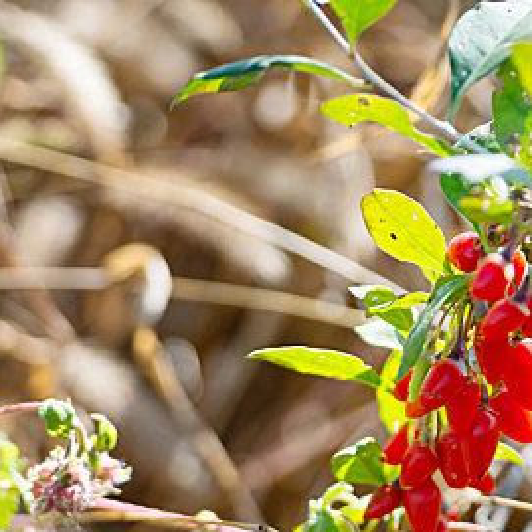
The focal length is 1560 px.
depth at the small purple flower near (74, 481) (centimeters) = 37
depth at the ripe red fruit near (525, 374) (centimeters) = 33
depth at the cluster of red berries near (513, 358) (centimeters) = 33
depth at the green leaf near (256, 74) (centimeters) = 33
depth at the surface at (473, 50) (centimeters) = 33
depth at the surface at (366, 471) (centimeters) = 38
